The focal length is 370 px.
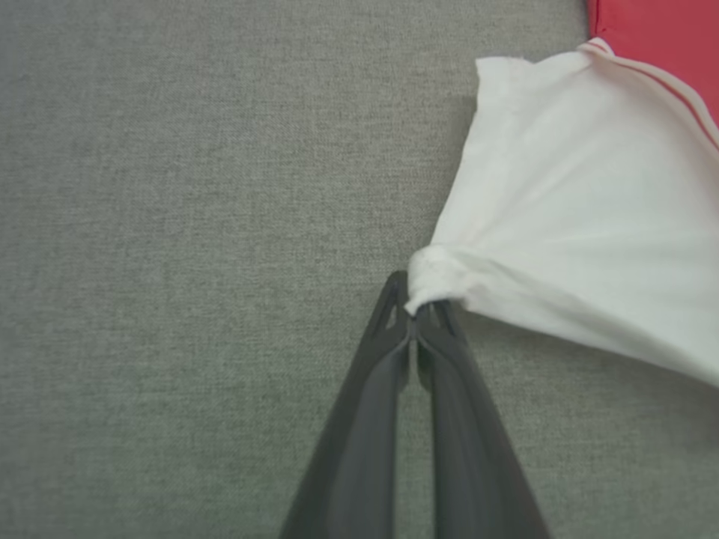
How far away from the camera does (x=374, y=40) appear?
0.502 feet

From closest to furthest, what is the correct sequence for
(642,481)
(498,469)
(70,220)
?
(498,469)
(642,481)
(70,220)

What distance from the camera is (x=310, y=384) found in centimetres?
11.5

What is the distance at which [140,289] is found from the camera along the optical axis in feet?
0.406

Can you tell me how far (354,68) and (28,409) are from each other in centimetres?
16.1

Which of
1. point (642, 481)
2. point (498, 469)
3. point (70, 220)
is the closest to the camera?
point (498, 469)

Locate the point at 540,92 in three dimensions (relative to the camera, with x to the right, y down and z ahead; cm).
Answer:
(7.3, -7.2, 13.8)

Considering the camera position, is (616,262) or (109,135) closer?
(616,262)

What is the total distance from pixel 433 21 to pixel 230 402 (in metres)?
0.173

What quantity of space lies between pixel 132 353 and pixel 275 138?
0.086m

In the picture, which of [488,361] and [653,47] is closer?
[488,361]

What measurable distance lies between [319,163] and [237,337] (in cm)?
6.6

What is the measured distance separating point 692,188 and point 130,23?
9.61 inches

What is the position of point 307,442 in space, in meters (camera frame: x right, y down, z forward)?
(-0.015, 0.051, 0.111)

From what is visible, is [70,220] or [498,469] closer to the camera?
[498,469]

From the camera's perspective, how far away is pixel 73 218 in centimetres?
13.1

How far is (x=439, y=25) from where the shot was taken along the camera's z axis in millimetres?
155

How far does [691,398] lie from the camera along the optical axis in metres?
0.108

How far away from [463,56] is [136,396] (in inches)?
6.82

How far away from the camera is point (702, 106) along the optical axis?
0.439 feet

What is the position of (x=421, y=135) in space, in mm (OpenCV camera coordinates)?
(24, -52, 137)

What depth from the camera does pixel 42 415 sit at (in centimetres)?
11.6

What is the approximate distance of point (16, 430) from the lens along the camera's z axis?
11.5cm
